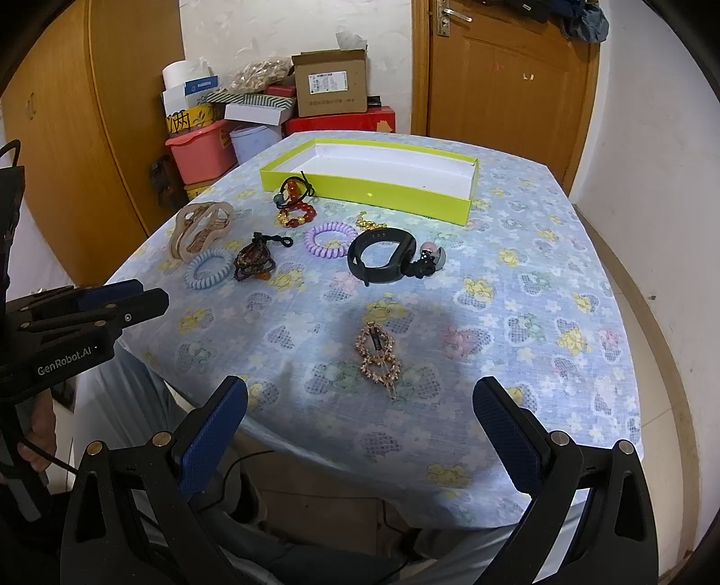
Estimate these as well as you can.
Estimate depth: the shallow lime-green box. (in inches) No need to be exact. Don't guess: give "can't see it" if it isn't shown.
12 inches
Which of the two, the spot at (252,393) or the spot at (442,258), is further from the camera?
the spot at (442,258)
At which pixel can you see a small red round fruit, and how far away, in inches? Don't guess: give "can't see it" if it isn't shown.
can't see it
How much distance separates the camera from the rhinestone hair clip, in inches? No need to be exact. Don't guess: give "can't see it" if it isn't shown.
7 inches
